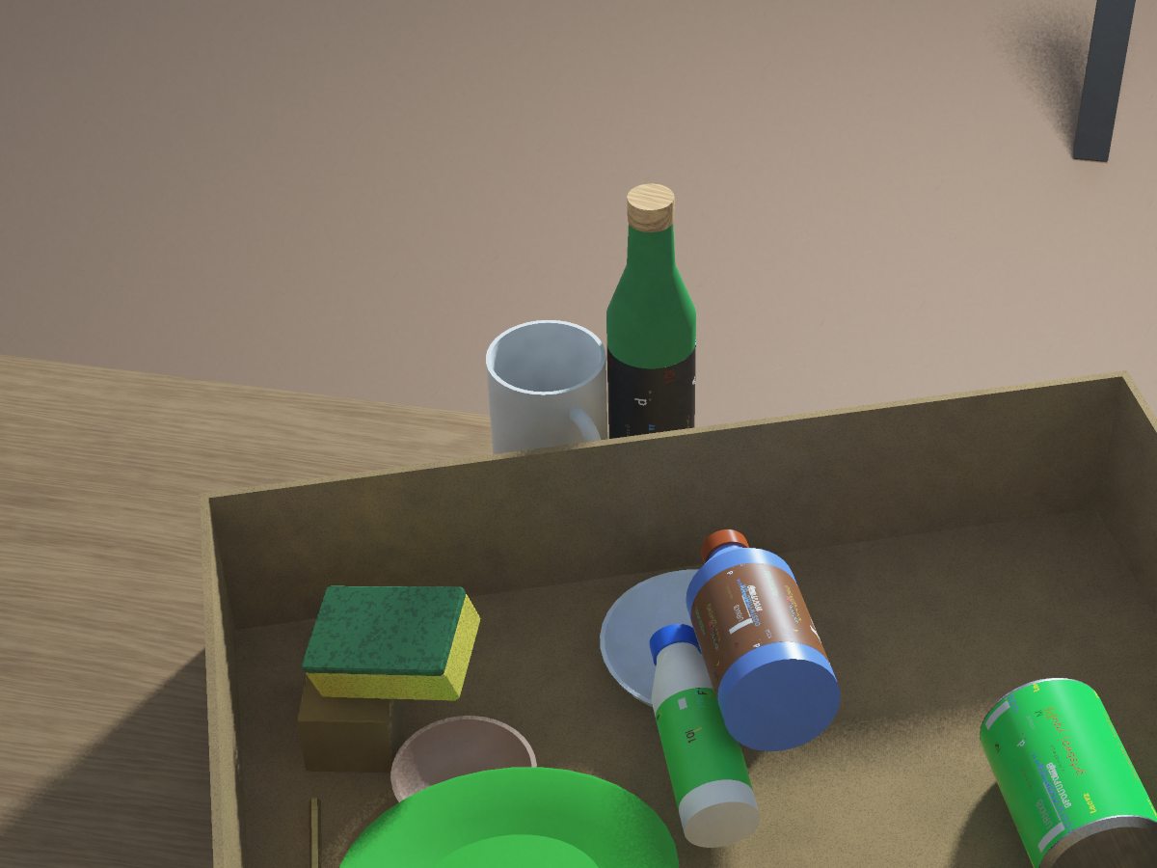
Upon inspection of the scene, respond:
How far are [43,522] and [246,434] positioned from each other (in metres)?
0.159

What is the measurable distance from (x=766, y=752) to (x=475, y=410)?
5.214ft

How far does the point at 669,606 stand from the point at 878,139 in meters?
2.106

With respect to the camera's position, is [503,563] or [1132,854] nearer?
[1132,854]

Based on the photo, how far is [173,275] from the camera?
301.8 cm

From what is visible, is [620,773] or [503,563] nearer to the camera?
[620,773]

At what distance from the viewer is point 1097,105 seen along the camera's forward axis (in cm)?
312.0

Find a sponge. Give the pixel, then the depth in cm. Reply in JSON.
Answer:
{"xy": [391, 642], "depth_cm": 115.1}

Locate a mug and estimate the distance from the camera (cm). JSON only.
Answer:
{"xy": [546, 369], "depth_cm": 138.2}

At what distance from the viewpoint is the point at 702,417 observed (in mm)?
2730

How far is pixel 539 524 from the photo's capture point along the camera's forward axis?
1.279 m

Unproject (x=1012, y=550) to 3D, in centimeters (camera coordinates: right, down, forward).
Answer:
(29.2, 7.8, 133.0)

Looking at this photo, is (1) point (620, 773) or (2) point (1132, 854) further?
(1) point (620, 773)

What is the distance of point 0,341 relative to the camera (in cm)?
290.3

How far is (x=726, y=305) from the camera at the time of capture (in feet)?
9.588

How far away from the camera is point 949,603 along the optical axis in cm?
129.4

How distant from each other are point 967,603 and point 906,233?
182.2 centimetres

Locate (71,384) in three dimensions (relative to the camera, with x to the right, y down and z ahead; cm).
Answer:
(-38.4, -3.8, 149.8)

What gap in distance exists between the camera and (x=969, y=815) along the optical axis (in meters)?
1.162
